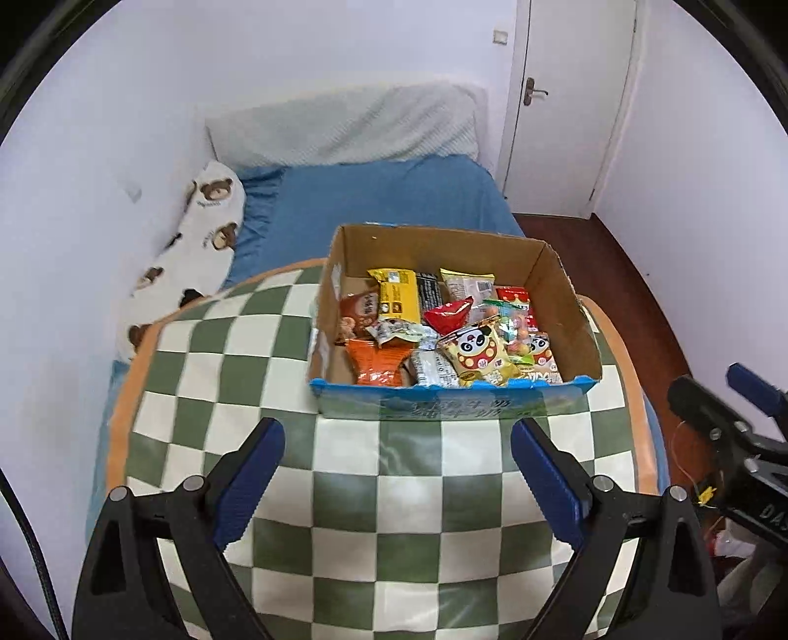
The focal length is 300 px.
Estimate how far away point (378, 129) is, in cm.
131.6
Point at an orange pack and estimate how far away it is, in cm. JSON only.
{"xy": [379, 362], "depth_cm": 36.0}
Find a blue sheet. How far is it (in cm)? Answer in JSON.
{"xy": [394, 197], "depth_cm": 121.1}
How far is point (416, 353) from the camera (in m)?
0.38
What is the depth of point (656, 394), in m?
1.20
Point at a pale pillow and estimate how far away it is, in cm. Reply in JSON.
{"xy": [345, 128], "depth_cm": 128.9}
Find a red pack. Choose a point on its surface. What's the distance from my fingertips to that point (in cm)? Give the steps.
Where the fingertips would meet: at (404, 420), depth ≈ 13.1 cm
Red pack: at (446, 315), depth ≈ 39.7 cm
Ahead = object depth - fingertip depth = 39.7 - 13.1 = 26.6 cm
Right of the fingertips ≈ 5.4 cm
Down from the fingertips ≈ -6.8 cm
Distance = √(ahead² + right² + down²) = √(26.6² + 5.4² + (-6.8)²) = 28.0 cm
